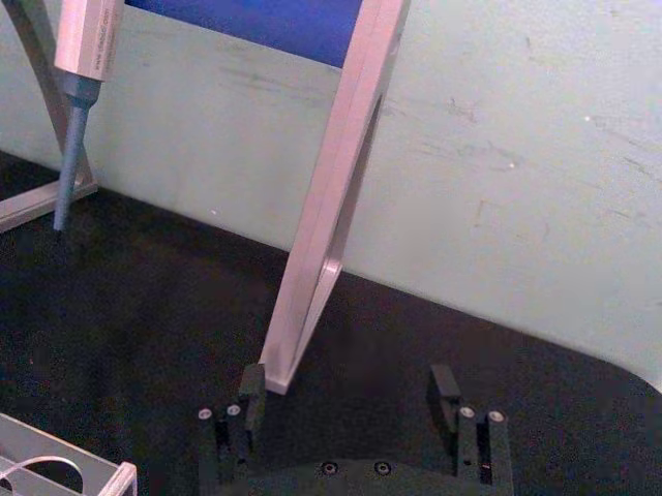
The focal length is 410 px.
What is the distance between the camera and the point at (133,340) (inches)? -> 11.4in
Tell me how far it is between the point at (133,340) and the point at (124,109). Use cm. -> 24.6cm
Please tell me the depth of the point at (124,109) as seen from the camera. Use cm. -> 40.6cm
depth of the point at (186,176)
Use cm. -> 42.6cm
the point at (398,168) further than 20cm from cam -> Yes
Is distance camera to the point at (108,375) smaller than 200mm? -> No
